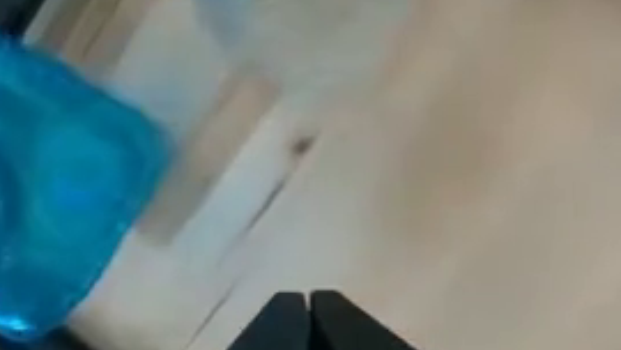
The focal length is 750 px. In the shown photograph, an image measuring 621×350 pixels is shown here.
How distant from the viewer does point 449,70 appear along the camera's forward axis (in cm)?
25.9

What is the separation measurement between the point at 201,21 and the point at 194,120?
1.39 inches

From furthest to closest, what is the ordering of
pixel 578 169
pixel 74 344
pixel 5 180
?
pixel 74 344, pixel 578 169, pixel 5 180

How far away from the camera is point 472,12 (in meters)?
0.26

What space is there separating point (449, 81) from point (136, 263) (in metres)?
0.13

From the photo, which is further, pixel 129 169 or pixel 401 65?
pixel 401 65

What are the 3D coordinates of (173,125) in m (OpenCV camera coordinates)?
(-0.051, -0.018, 0.272)

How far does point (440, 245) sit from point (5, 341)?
16.6 cm

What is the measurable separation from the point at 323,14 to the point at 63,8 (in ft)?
0.32

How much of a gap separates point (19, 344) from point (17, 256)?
96mm

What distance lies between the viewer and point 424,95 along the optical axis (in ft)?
0.86

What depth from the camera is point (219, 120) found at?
0.27 meters

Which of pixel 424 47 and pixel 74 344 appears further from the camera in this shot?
pixel 74 344

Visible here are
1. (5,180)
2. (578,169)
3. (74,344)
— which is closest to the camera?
(5,180)

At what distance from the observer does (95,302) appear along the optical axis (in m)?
0.28

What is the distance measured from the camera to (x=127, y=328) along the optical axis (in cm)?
28.4

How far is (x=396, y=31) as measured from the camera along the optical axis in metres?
0.26

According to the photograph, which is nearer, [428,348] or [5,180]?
[5,180]

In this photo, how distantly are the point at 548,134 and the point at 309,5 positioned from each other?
92mm

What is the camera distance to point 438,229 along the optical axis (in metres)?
0.27

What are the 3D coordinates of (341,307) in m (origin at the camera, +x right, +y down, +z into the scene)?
(0.004, 0.017, 0.098)

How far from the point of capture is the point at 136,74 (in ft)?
0.89

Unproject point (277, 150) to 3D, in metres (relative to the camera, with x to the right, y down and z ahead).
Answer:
(-0.013, -0.009, 0.269)
